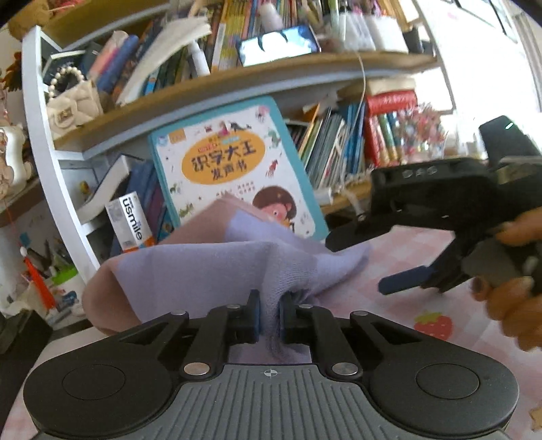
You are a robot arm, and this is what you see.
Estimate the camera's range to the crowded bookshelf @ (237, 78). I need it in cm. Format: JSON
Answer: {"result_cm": 37.9}
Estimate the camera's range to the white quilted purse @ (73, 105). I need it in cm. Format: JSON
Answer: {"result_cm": 28.6}
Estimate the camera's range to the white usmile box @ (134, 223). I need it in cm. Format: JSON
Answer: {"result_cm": 38.4}
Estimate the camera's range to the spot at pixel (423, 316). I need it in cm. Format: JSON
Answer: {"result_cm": 19.8}
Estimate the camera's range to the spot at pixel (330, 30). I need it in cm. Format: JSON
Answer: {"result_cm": 36.8}
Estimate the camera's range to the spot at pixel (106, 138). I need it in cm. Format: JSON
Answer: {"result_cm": 40.5}
